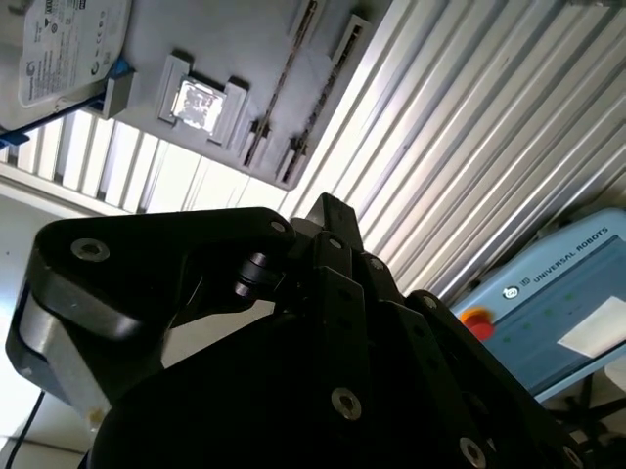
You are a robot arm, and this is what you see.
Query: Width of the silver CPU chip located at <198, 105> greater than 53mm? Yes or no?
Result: no
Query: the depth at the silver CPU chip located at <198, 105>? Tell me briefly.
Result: From the viewpoint of this photo, the silver CPU chip located at <198, 105> is 311mm away.
